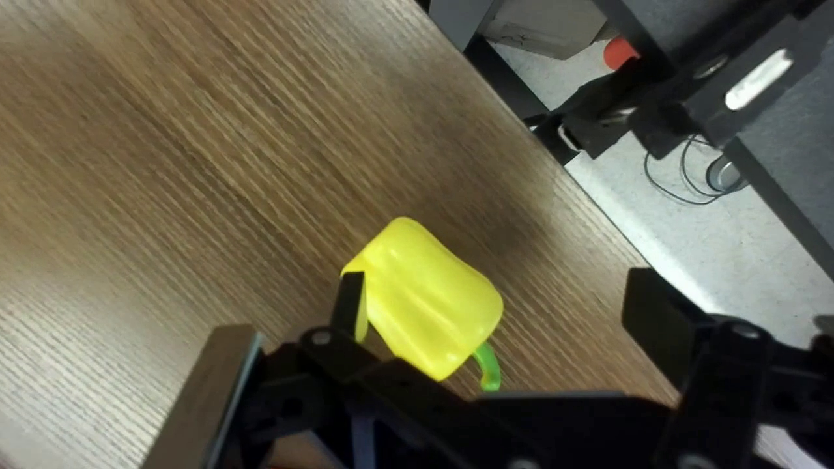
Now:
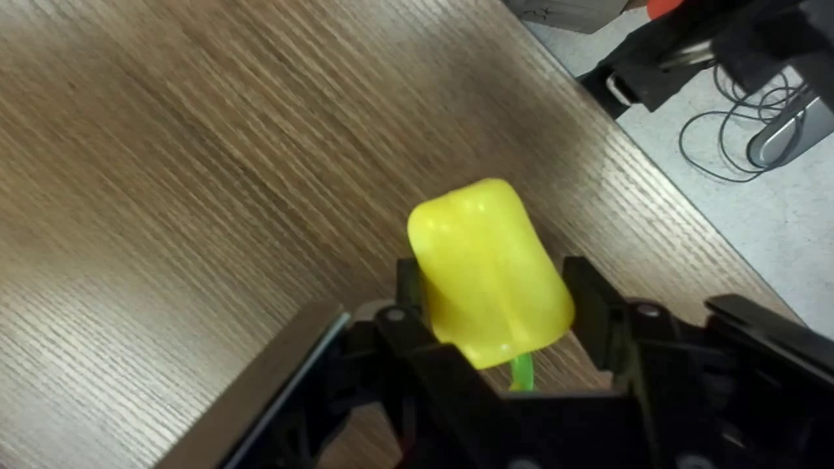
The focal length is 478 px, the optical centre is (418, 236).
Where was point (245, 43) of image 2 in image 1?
[243, 87]
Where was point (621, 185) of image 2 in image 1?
[567, 220]
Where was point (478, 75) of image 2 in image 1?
[447, 122]
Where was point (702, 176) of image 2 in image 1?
[665, 198]
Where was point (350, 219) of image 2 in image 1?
[331, 243]
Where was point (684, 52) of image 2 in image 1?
[619, 112]
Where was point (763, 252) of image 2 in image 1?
[721, 271]
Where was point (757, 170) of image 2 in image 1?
[715, 194]
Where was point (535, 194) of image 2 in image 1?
[494, 226]
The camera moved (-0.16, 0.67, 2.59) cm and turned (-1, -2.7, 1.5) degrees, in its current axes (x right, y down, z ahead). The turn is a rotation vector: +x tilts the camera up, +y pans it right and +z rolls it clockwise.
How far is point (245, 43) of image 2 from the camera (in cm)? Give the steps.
In image 1: (243, 87)
Lens distortion: small
With the camera's turn undone = (243, 87) rotated by (1, 2.7, -1.5) degrees = (263, 85)
Parallax in y = 85 - 43 = 42 px
Pixels from centre = 85 - 236 = -151 px
Depth = (focal length * move down - pixels from centre * move ahead) / parallax = (478 * 0.67 - (-151) * 2.59) / 42 = (320.26 - (-391.09)) / 42 = 711.35 / 42 = 16.9 cm
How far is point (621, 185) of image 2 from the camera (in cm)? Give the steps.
In image 1: (567, 220)
Lens distortion: small
With the camera's turn undone = (567, 220) rotated by (1, 2.7, -1.5) degrees = (592, 207)
Parallax in x = 592 - 621 = -29 px
Pixels from centre = 592 - 418 = 174 px
Depth = (focal length * move right - pixels from centre * move ahead) / parallax = (478 * (-0.16) - 174 * 2.59) / (-29) = (-76.48 - 450.66) / (-29) = -527.14 / (-29) = 18.2 cm
